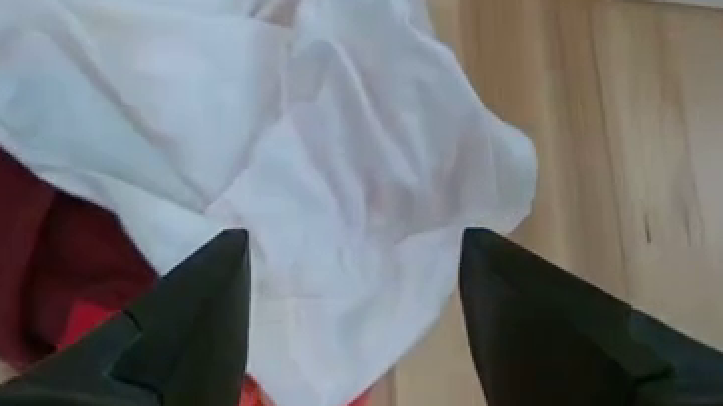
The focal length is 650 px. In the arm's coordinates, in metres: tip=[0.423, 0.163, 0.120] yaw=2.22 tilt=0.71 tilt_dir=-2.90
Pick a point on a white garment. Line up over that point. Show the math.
White garment: at (243, 68)
Spot straight below the gripper: (206, 297)
Offset right in the picture ≈ 0.007 m
Offset up in the picture ≈ 0.077 m
Picture right, in the arm's axes = (cos(yaw), sin(yaw)) = (cos(2.22), sin(2.22)) = (-0.605, 0.797)
Picture up, in the arm's axes = (-sin(yaw), cos(yaw)) = (-0.797, -0.605)
Move = offset right × picture right + offset up × picture up = 0.007 × (-0.605, 0.797) + 0.077 × (-0.797, -0.605) = (-0.066, -0.041) m
New position = tip + move = (0.423, 0.163) + (-0.066, -0.041) = (0.357, 0.122) m
Distance to move = √((-0.066)² + (-0.041)²) = 0.078 m
Lined up before the move (within 0.02 m)? 0.078 ≥ 0.02, so no
